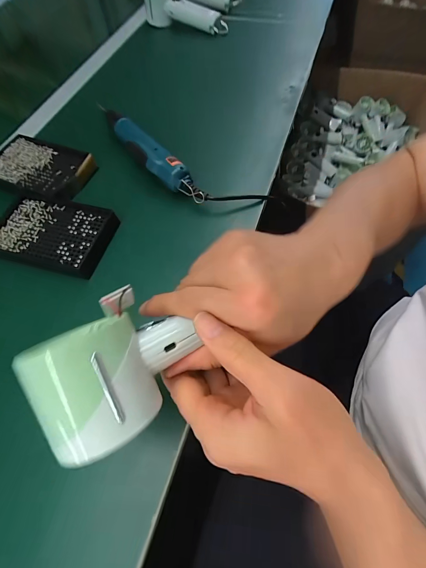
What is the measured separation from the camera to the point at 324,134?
1.045m

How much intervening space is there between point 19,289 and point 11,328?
0.168 feet

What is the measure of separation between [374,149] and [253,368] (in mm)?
1209

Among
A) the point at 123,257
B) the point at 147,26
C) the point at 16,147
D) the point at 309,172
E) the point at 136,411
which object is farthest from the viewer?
the point at 309,172

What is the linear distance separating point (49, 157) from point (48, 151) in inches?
0.46

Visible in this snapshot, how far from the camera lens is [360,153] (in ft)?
3.429

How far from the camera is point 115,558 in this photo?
38.1cm

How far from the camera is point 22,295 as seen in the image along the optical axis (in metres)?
0.349

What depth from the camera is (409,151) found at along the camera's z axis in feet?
0.973

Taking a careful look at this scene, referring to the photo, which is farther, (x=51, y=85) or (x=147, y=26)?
(x=51, y=85)

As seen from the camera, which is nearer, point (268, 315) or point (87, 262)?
point (268, 315)

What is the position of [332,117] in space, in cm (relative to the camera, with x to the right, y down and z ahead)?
(47.8, -66.6, 109.7)

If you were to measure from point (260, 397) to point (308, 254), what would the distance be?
119 mm

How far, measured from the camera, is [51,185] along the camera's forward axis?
0.376 m

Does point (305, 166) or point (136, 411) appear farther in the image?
point (305, 166)

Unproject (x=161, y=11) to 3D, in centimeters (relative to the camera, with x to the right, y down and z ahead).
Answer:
(-11.0, -57.8, 58.1)

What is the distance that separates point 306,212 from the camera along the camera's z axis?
2.577 feet

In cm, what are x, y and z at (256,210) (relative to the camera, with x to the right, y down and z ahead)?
(5.8, -9.7, 36.2)

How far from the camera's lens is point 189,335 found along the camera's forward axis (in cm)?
18.0

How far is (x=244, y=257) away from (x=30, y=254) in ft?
0.933

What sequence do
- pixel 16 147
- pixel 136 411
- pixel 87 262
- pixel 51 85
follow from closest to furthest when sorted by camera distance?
1. pixel 136 411
2. pixel 87 262
3. pixel 16 147
4. pixel 51 85

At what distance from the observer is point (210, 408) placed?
6.55 inches

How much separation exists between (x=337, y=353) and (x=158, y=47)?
0.795 metres
